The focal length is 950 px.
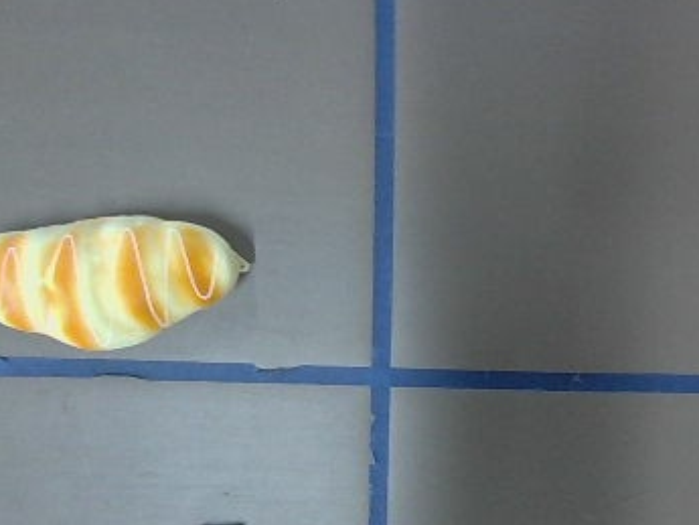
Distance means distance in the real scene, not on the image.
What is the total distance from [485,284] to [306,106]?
0.124m

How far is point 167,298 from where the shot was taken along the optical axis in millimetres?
456

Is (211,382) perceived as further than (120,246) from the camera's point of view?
Yes

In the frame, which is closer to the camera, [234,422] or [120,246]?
[120,246]

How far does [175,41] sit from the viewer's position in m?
0.476

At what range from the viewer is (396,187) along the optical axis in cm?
47.4

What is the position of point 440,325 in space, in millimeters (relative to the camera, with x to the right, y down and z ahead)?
(46, 32, 479)

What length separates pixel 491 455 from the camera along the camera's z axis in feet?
1.590

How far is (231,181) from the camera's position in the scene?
481mm

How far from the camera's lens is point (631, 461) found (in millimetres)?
478

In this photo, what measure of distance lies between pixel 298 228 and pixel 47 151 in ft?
0.416

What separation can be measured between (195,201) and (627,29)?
0.228 meters

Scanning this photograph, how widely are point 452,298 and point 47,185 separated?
20.7 cm

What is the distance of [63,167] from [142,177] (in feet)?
0.126

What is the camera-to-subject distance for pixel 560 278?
471 mm

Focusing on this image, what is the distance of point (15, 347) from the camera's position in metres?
0.501

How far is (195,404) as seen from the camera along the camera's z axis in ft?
1.626

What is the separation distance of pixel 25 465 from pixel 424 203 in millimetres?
246

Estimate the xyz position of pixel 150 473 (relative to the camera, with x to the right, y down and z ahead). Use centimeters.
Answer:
(-10.2, 10.9, 50.2)

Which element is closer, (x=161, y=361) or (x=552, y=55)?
(x=552, y=55)

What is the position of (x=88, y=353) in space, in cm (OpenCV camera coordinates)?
(-13.1, 4.7, 49.7)
